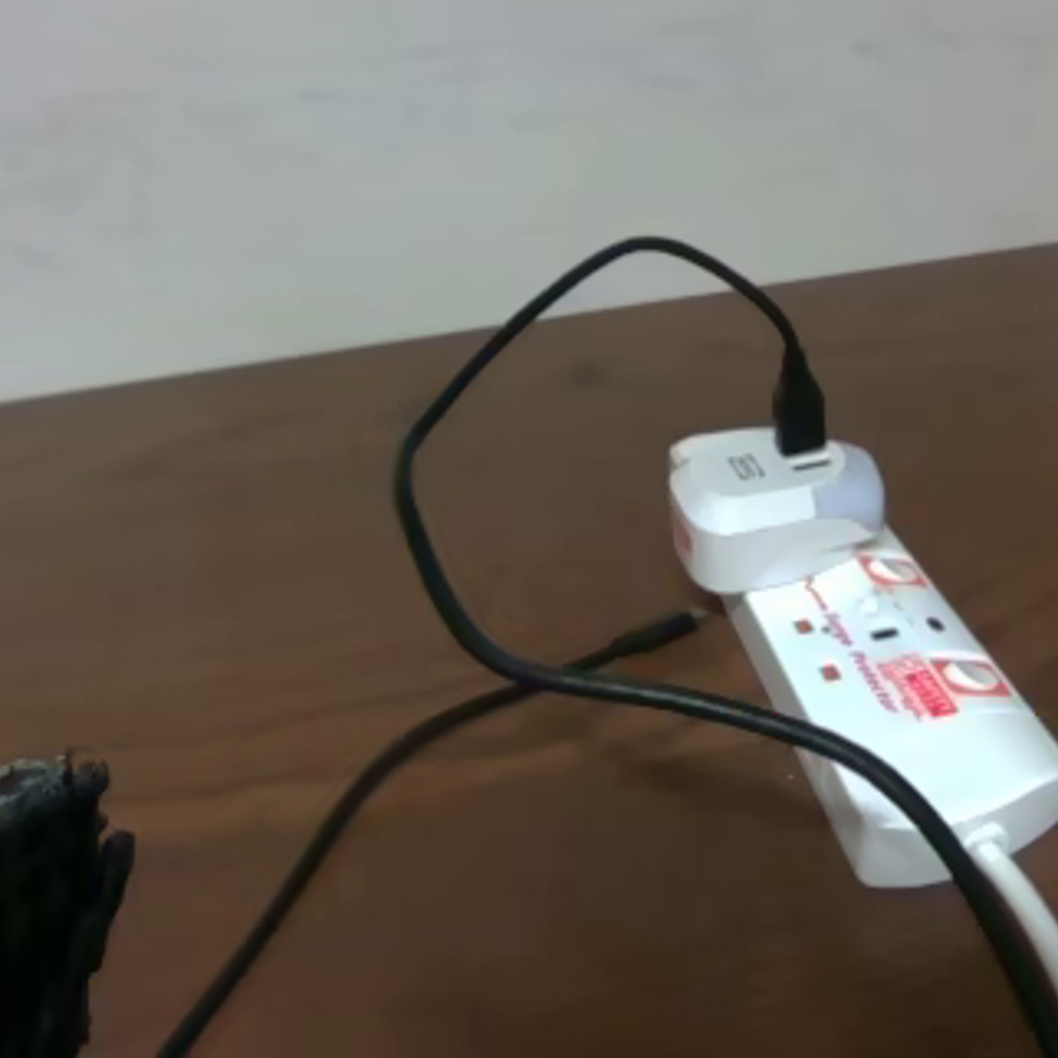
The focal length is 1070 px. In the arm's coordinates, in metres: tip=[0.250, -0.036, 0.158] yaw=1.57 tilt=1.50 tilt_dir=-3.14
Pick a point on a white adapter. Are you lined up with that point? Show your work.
White adapter: pixel (747, 494)
Spot straight below the gripper: below the image
Gap right in the image: about 0.036 m
Gap up in the image: about 0.227 m
Image right, in the arm's axes = (cos(yaw), sin(yaw)) = (cos(1.57), sin(1.57)) = (0.001, 1.000)
Image up, in the arm's axes = (-sin(yaw), cos(yaw)) = (-1.000, 0.001)
Move = gap right * image right + gap up * image up = 0.036 * (0.001, 1.000) + 0.227 * (-1.000, 0.001) = (-0.227, 0.036) m
New position = tip + move = (0.250, -0.036) + (-0.227, 0.036) = (0.023, 0.000) m
Length of the move = sqrt((-0.227)^2 + 0.036^2) = 0.230 m
Lined up (within 0.02 m)? 0.230 >= 0.02, so no
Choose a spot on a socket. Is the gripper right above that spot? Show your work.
Socket: pixel (905, 685)
Spot straight below the gripper: below the image
Gap right in the image: about 0.071 m
Gap up in the image: about 0.161 m
Image right, in the arm's axes = (cos(yaw), sin(yaw)) = (cos(1.57), sin(1.57)) = (0.001, 1.000)
Image up, in the arm's axes = (-sin(yaw), cos(yaw)) = (-1.000, 0.001)
Move = gap right * image right + gap up * image up = 0.071 * (0.001, 1.000) + 0.161 * (-1.000, 0.001) = (-0.161, 0.071) m
New position = tip + move = (0.250, -0.036) + (-0.161, 0.071) = (0.089, 0.035) m
Length of the move = sqrt((-0.161)^2 + 0.071^2) = 0.176 m
Lined up (within 0.02 m)? 0.176 >= 0.02, so no
